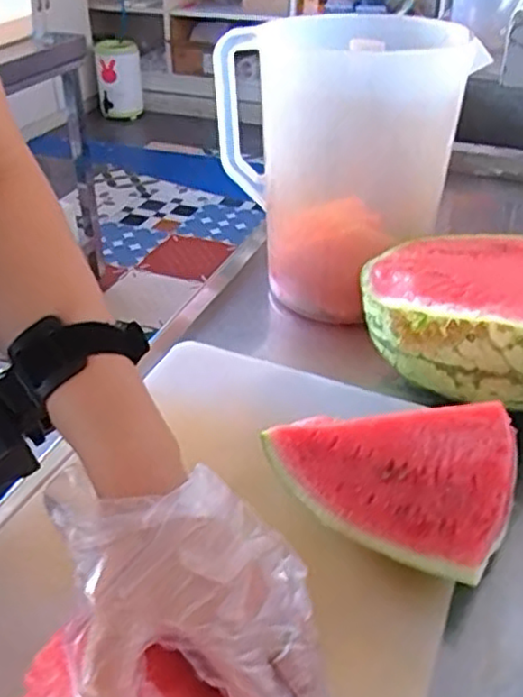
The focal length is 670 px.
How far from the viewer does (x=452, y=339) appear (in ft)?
1.615

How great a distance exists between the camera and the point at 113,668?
265 mm

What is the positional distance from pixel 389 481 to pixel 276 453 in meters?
0.081

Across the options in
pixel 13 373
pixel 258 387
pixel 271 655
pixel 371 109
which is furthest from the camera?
pixel 258 387

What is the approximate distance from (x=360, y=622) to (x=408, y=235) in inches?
14.46

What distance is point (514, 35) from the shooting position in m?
0.359

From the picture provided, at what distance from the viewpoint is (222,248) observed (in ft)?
8.820

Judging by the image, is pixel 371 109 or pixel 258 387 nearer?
pixel 371 109

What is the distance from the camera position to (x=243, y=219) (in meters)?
2.932

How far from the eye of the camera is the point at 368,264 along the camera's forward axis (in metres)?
0.595

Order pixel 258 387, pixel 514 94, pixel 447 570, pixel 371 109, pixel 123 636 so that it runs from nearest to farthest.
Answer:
pixel 123 636
pixel 447 570
pixel 371 109
pixel 258 387
pixel 514 94

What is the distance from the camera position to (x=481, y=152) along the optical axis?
1148mm

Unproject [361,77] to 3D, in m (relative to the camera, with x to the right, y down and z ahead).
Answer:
(0.084, -0.230, 0.557)

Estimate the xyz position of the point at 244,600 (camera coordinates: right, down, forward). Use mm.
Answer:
(-7, 107, 296)

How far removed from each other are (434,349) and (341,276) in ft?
0.573

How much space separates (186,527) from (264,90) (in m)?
0.453

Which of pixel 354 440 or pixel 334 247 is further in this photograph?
pixel 334 247

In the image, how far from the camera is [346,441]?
17.71 inches

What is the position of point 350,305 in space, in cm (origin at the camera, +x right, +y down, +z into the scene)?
(8.8, -4.4, 66.9)

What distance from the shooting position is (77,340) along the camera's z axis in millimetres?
348

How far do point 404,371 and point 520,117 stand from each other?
1203 millimetres

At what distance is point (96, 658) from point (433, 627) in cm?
22.0

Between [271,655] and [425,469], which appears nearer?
[271,655]
